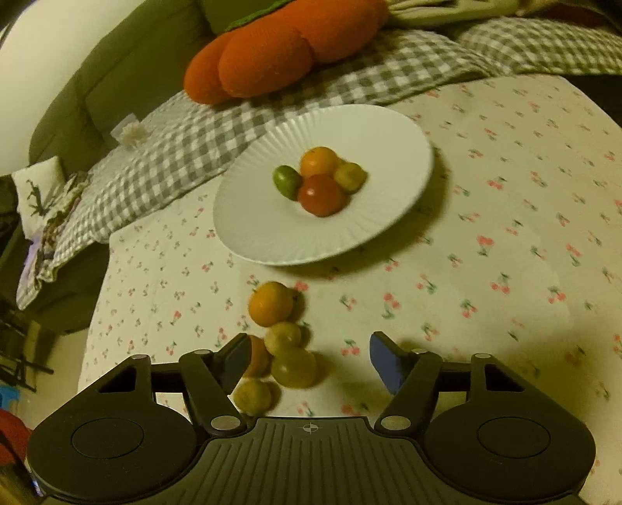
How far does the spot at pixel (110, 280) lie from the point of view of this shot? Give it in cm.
40.8 cm
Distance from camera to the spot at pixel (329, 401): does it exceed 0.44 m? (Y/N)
N
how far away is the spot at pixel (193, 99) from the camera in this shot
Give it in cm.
37.3 cm
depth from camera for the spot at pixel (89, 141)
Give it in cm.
81.1 cm
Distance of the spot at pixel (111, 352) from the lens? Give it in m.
0.314 m
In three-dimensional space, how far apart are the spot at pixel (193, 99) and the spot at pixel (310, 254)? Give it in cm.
36.0 cm
